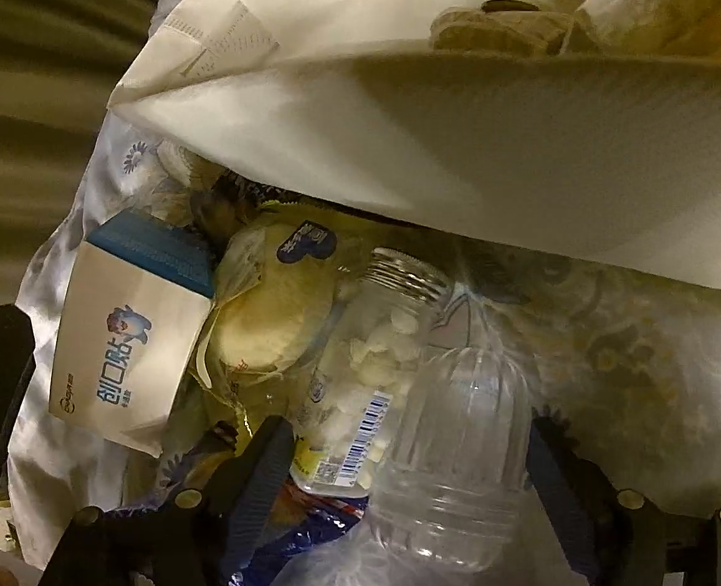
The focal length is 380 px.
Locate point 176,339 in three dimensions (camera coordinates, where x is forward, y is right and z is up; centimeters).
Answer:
(14.2, -7.5, -1.7)

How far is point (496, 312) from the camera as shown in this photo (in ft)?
0.381

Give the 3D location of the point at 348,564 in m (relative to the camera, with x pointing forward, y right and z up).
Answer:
(0.107, -0.007, -0.092)

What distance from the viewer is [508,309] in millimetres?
114

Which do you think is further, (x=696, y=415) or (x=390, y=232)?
(x=390, y=232)

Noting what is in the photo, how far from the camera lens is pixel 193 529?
62 mm

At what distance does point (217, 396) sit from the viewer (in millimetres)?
148

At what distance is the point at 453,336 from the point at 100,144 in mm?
418

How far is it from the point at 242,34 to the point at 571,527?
0.308m

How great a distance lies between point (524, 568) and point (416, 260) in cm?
10.5

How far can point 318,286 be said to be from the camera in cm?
15.0

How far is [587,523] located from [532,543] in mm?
39

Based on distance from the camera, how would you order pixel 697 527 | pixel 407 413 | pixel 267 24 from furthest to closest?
1. pixel 267 24
2. pixel 407 413
3. pixel 697 527

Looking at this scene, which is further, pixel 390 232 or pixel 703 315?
pixel 390 232

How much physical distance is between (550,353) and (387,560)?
0.280 ft

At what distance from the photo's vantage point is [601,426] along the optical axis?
8.5 centimetres

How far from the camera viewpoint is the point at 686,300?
0.075 metres

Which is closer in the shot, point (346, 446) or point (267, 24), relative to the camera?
point (346, 446)

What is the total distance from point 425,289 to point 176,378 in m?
0.108

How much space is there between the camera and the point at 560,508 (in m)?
0.069

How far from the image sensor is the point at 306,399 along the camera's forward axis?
0.406ft

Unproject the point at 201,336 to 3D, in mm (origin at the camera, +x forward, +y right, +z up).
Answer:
(152, -68, -17)

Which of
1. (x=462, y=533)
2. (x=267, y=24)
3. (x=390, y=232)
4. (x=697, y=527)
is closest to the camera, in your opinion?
(x=697, y=527)
